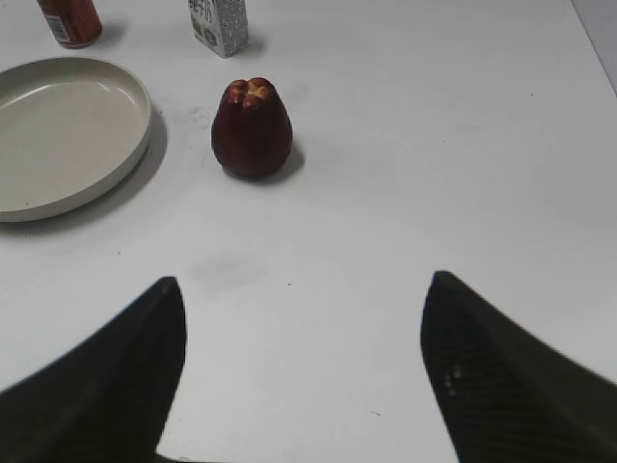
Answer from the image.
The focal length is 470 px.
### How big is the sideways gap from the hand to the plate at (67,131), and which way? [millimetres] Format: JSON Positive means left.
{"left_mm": 225}

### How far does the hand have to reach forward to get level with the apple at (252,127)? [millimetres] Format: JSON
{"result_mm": 277}

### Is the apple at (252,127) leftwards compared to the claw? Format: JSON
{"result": true}

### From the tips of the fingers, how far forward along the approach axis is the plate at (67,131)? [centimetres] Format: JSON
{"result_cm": 36.2}

